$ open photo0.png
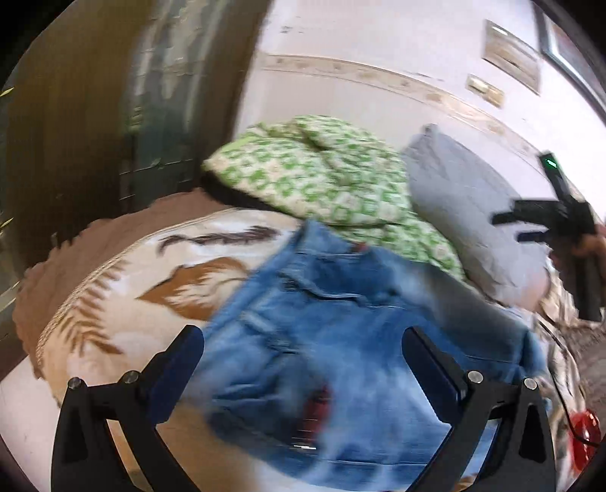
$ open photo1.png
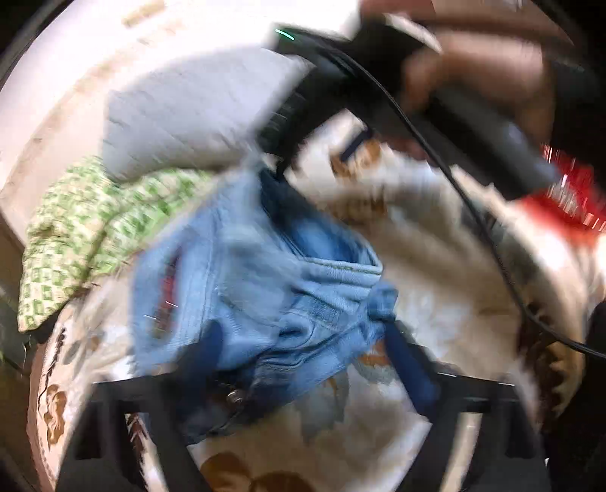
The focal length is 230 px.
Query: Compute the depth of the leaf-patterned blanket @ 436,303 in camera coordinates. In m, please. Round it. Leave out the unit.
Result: 0.15
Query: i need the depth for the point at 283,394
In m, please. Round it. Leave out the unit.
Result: 0.12
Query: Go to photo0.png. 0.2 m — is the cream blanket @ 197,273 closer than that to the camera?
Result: no
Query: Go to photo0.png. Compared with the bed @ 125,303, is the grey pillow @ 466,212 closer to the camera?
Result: no
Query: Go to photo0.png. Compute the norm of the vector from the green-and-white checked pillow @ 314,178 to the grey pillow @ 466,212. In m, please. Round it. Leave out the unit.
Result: 0.40
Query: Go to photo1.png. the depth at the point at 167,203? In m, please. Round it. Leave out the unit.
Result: 0.41
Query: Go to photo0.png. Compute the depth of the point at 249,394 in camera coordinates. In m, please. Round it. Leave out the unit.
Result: 0.16
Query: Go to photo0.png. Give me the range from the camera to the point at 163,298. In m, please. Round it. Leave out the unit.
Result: 0.24
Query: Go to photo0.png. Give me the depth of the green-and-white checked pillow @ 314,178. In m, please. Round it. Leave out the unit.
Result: 0.50
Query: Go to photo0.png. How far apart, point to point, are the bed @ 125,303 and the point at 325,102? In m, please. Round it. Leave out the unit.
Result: 0.99
